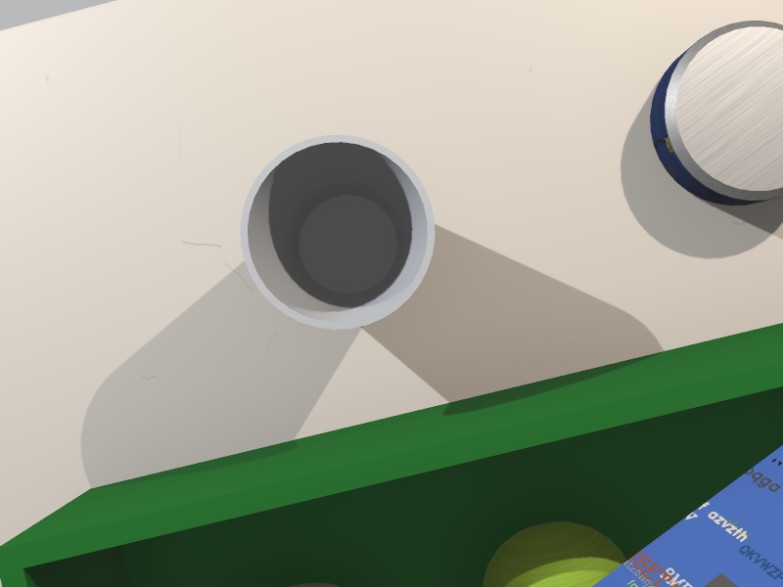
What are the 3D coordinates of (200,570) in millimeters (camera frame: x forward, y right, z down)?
(492, -96, 139)

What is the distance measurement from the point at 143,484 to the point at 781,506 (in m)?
0.278

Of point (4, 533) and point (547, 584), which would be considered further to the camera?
point (4, 533)

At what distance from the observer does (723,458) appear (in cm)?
49.2

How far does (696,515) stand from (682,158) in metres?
0.170

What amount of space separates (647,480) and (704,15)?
0.235m

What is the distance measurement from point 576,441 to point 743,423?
8.4 cm

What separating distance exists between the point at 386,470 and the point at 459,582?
14.4cm

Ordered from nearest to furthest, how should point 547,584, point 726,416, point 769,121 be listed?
point 547,584 < point 769,121 < point 726,416

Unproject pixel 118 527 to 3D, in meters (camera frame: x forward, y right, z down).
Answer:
(0.375, -0.104, 0.089)

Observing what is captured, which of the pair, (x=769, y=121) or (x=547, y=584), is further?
(x=769, y=121)

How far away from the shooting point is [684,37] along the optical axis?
495mm

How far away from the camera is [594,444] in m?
0.492

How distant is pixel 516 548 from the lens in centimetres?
44.6

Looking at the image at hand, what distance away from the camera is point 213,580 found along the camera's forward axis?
0.492 m

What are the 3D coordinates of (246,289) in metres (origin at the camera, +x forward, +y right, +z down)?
(0.495, -0.073, -0.002)

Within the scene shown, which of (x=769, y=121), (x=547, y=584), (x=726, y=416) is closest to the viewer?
(x=547, y=584)

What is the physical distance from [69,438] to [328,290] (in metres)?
0.150

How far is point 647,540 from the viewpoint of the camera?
1.613ft

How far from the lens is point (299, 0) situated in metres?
0.496

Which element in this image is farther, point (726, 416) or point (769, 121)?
point (726, 416)

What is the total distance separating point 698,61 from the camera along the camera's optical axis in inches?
18.12

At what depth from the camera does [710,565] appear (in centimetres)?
36.2
